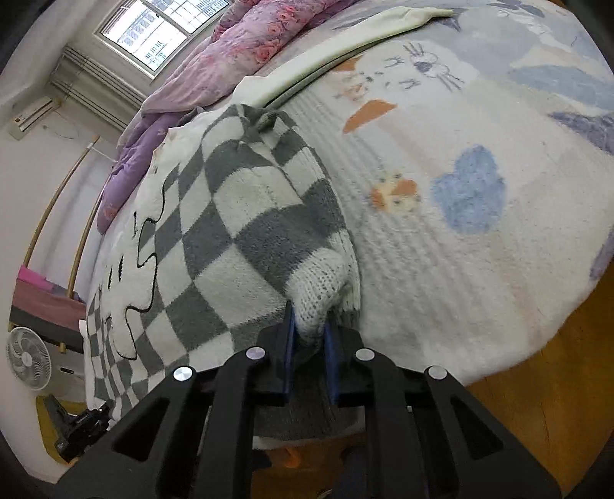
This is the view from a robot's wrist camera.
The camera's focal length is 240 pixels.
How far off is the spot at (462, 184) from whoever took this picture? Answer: 5.1 inches
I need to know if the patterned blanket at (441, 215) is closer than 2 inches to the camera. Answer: no
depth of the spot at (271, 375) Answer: 2.8 inches
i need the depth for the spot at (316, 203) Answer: 6.7 inches
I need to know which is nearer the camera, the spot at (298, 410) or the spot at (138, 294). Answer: the spot at (298, 410)
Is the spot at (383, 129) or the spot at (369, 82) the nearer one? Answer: the spot at (383, 129)
